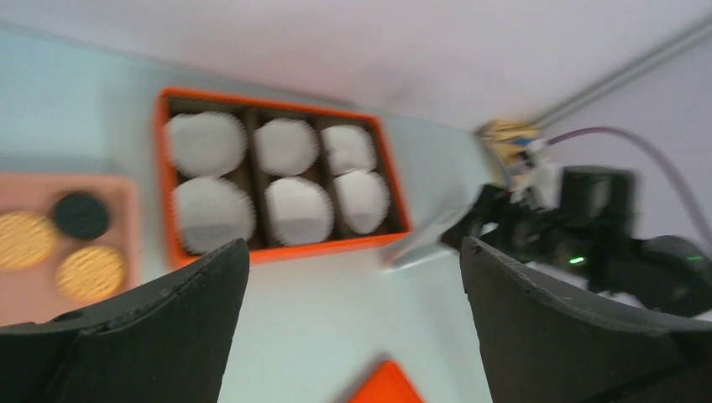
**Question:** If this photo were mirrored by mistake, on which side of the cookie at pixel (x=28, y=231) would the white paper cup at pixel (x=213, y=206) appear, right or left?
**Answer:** Left.

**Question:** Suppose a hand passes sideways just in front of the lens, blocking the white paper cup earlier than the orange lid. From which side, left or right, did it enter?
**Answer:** Left.

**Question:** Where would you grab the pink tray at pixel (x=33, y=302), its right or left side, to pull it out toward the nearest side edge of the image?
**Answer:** Left.

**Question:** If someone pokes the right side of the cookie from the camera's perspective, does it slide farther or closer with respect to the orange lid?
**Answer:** Farther.

